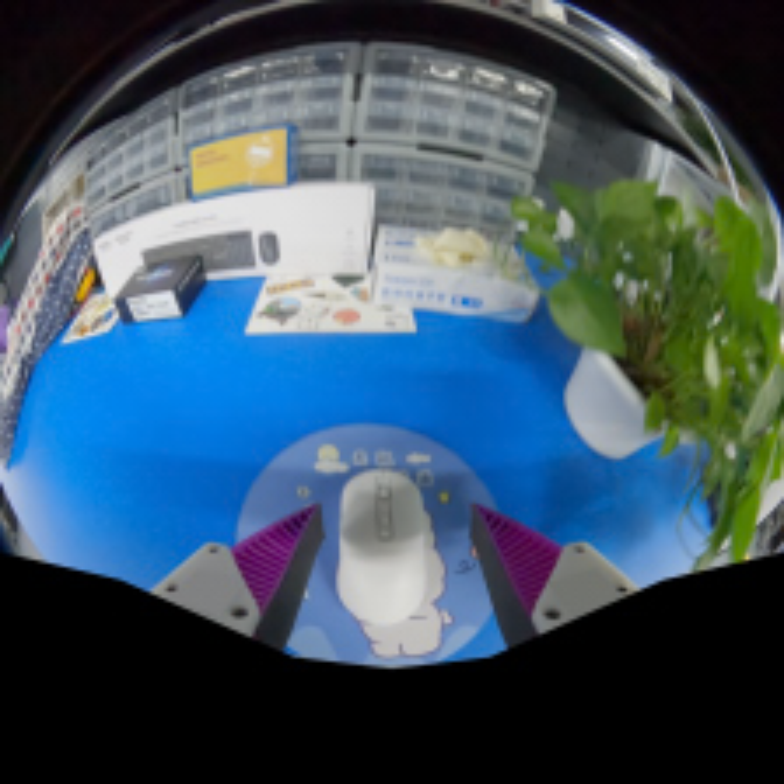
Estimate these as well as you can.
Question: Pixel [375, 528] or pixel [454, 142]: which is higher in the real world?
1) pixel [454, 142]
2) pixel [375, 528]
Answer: 1)

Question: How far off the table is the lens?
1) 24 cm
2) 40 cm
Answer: 1)

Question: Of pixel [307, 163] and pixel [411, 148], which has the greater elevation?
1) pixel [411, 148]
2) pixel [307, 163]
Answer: 1)

